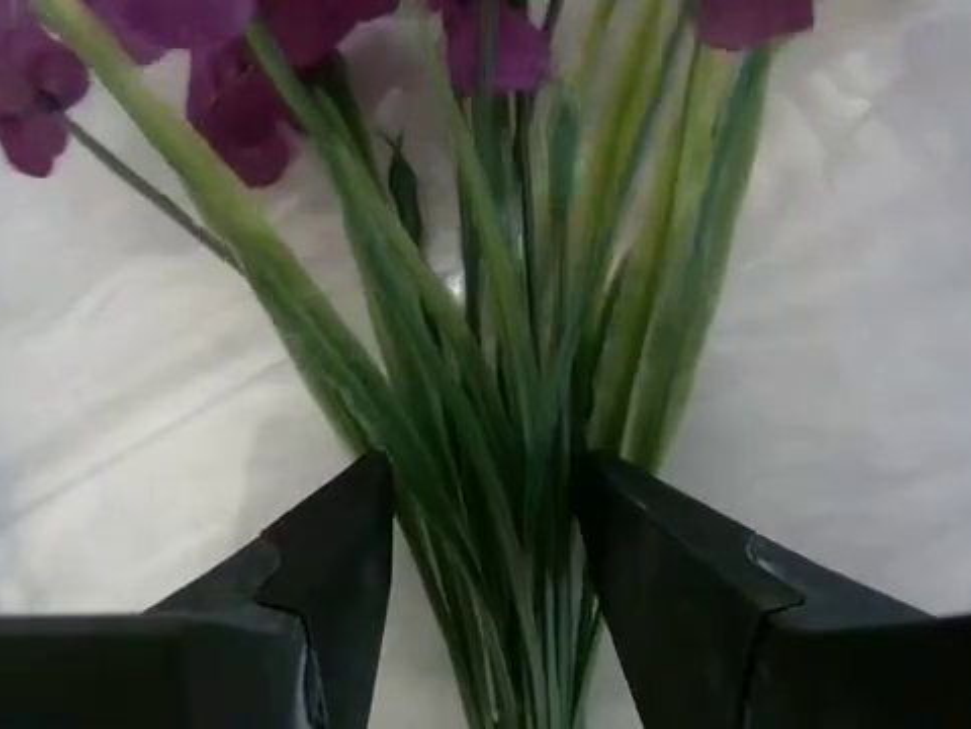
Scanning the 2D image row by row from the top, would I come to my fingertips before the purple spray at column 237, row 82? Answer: No.
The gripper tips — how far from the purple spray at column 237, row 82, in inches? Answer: 3.2 in.
